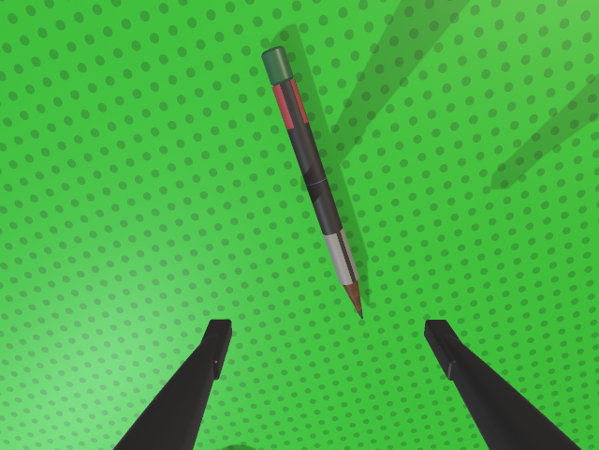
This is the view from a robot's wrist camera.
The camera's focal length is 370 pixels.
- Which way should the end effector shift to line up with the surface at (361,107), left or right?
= right
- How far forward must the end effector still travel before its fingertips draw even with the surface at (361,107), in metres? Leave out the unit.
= 0.045
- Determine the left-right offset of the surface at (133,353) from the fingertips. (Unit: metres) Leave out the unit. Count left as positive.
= 0.103
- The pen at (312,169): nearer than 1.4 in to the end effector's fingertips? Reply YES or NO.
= NO
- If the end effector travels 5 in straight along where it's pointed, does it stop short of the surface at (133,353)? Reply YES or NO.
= NO
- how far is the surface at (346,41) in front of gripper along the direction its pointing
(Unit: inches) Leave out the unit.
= 1.8
